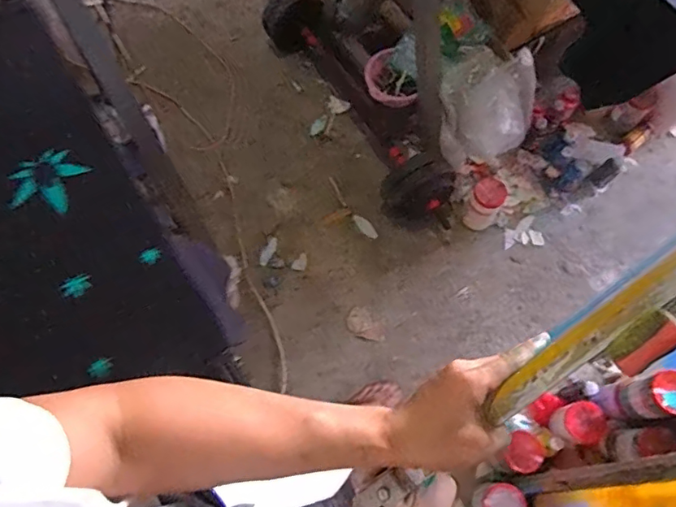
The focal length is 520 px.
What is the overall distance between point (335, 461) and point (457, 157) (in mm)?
1294

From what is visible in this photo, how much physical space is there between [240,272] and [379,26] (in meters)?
1.01

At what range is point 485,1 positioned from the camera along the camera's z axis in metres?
1.64

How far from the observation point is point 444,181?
5.205ft

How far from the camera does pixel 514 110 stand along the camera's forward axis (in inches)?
59.43

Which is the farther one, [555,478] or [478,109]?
[478,109]

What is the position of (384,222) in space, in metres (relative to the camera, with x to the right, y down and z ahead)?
(0.148, -0.099, 1.640)

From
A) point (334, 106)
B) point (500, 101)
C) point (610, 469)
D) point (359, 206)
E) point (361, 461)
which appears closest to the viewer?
point (361, 461)

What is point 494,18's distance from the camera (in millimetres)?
1653

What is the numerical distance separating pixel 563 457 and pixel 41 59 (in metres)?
1.44

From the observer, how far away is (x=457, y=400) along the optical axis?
15.98 inches

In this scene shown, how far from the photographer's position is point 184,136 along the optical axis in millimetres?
1616

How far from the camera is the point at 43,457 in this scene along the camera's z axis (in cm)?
30.0

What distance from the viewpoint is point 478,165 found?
1.69 meters

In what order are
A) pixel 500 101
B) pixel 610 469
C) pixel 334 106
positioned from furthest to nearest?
pixel 334 106 → pixel 500 101 → pixel 610 469

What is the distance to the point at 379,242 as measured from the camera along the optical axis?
162.6 cm

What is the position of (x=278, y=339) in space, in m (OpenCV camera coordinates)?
(-0.172, 0.247, 1.488)

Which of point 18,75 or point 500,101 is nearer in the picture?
point 18,75

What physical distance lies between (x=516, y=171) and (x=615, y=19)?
580 millimetres

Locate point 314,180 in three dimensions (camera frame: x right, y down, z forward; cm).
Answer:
(-7.8, -24.4, 173.7)

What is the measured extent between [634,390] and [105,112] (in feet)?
4.69

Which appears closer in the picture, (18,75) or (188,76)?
(18,75)

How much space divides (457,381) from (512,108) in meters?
1.28
